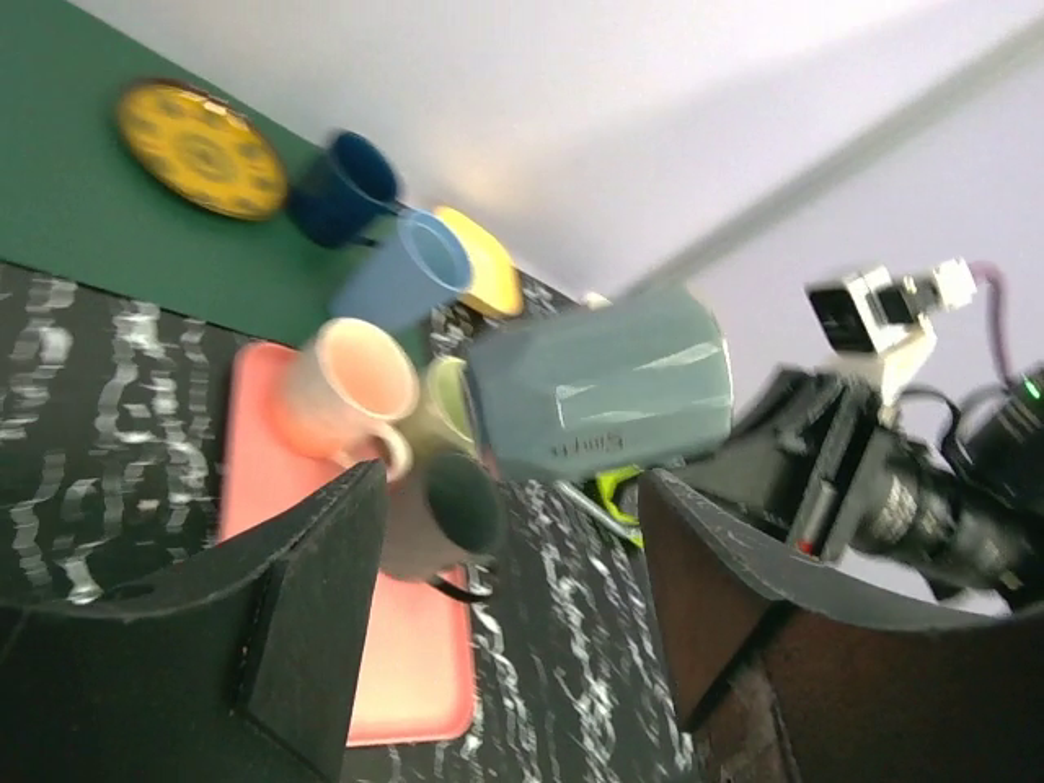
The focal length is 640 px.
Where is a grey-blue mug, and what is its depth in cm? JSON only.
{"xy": [581, 392], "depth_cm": 26.4}
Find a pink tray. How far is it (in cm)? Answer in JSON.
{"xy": [415, 697], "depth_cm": 48.6}
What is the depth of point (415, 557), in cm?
49.6
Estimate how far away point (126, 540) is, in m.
0.386
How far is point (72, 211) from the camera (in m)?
0.457
